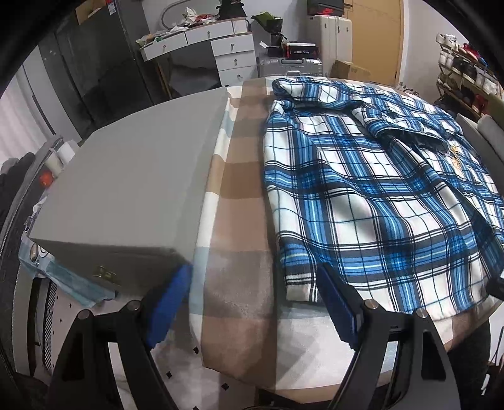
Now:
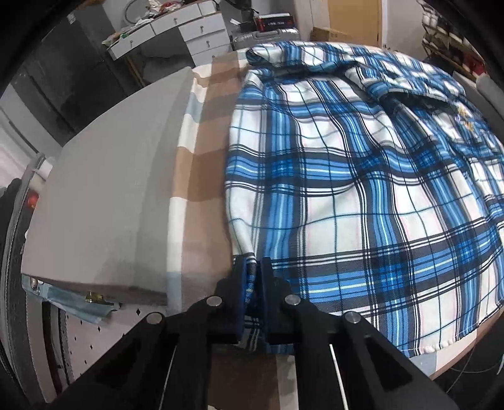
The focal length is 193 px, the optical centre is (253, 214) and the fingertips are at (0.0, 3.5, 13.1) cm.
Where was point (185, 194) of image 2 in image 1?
[218, 192]
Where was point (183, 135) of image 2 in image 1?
[219, 146]
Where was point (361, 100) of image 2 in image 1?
[362, 135]
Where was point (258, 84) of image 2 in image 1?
[282, 112]
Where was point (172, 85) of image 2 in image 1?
[211, 101]
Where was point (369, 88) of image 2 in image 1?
[369, 126]
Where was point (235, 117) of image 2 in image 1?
[267, 138]
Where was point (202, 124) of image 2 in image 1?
[233, 139]
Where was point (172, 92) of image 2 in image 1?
[211, 108]
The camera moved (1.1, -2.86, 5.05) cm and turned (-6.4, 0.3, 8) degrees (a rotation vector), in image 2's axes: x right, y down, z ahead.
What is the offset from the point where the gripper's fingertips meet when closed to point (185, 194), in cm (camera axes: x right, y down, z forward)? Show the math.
Match in image 1: (218, 192)
Lens distortion: small
Corrected for the turn = (218, 192) rotated by (6.4, -0.3, -8) degrees = (212, 175)
Shift in x = 212 - 185 = 27 px
Pixels from centre = 212 - 253 = -41 px
Depth = (focal length * move right - pixels from centre * move ahead) / shift = (193 * 1.1 - (-41) * 5.05) / 27 = (212.3 - (-207.05)) / 27 = 419.35 / 27 = 15.5 cm
Right of the camera ≈ -5.7 cm
Down from the camera ≈ -1.7 cm
From the fingertips = (right, down, depth) - fingertips = (-5.7, -1.7, 15.5) - (0.0, 3.5, 13.1) = (-5.7, -5.2, 2.4) cm
Between the fingers? no
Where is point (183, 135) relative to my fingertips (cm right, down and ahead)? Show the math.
Match in image 1: (219, 146)
Lens distortion: too large to triangulate
Depth ≈ 18.3 cm
Right of the camera ≈ -7.4 cm
Down from the camera ≈ -8.3 cm
From the fingertips = (right, down, depth) - fingertips = (-7.4, -8.3, 18.3) - (0.0, 3.5, 13.1) = (-7.4, -11.8, 5.2) cm
Between the fingers? no
